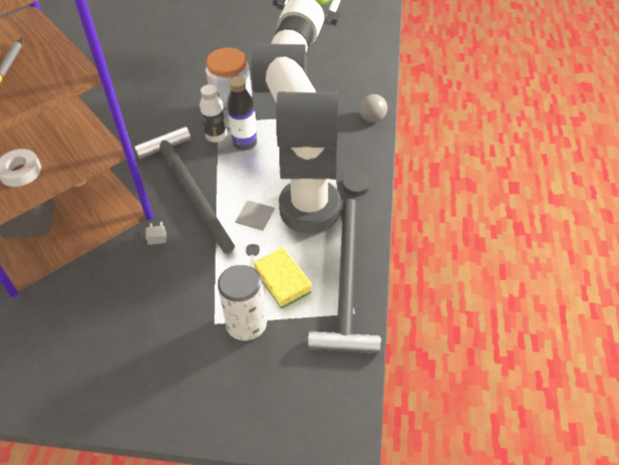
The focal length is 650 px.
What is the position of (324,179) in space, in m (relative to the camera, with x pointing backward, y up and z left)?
(-1.085, 0.089, -0.025)

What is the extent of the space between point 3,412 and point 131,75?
0.80m

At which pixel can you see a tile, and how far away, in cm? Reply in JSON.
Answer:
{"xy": [255, 215], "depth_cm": 118.5}

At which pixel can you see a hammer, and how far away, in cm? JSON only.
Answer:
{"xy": [346, 297], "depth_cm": 104.8}

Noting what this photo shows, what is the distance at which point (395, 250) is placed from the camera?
2.16 metres

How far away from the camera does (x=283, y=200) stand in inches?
45.91

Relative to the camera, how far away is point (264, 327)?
103.2 cm

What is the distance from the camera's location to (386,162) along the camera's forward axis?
1.27m

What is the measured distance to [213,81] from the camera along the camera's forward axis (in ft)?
4.10

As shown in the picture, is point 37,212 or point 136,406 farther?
point 37,212

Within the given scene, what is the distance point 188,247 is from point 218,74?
1.121 feet

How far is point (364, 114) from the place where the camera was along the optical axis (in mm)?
1315

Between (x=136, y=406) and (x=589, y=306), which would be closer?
(x=136, y=406)

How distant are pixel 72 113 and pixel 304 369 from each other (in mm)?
596

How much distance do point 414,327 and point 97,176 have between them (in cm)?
110.9

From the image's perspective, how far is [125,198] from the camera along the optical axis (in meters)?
1.21

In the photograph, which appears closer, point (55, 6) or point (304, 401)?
point (304, 401)

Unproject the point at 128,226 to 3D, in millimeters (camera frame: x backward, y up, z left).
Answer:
(-1173, 11, 330)

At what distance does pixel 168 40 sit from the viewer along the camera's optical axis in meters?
1.54
